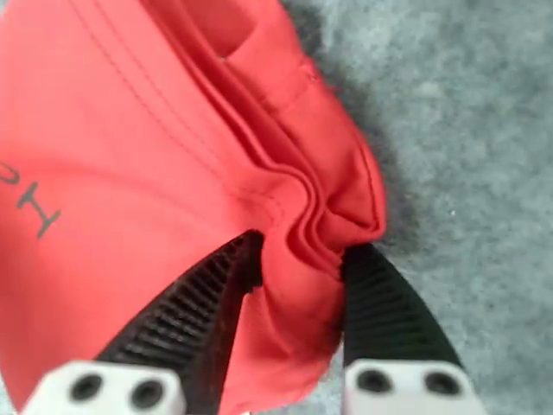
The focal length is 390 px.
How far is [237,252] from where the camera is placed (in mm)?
116

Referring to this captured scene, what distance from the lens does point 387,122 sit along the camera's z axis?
107 mm

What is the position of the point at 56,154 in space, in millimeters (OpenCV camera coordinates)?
(-78, -17, 144)

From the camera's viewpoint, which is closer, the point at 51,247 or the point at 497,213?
the point at 497,213

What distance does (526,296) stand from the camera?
0.11 meters

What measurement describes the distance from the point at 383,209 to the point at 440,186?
0.054 ft

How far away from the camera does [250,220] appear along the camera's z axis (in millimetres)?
125

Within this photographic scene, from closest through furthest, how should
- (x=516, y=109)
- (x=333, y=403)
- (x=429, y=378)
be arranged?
1. (x=429, y=378)
2. (x=516, y=109)
3. (x=333, y=403)

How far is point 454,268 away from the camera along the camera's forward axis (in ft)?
0.37

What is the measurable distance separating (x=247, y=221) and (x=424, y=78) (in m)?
0.07

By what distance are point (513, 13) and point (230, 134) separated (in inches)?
2.98

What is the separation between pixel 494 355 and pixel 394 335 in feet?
0.16

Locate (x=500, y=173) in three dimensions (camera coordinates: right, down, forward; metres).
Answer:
(0.059, -0.007, 0.101)

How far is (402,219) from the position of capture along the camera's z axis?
0.11m

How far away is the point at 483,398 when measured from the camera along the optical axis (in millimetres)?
120

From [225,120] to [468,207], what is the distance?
0.233 feet

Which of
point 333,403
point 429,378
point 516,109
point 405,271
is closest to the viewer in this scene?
point 429,378

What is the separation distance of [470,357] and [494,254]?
0.112 feet

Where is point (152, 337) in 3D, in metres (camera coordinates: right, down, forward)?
(-0.027, 0.031, 0.090)

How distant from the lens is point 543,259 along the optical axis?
4.07 inches

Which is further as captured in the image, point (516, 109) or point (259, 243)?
point (259, 243)

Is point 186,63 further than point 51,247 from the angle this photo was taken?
No

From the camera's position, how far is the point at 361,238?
111mm
